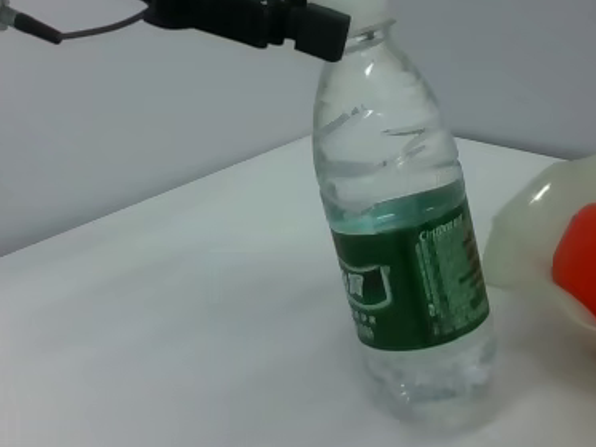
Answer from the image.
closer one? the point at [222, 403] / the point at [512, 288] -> The point at [512, 288]
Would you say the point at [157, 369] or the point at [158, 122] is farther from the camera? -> The point at [158, 122]
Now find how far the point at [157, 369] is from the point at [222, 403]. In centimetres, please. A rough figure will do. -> 7 cm
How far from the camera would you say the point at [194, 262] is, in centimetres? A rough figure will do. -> 70 cm
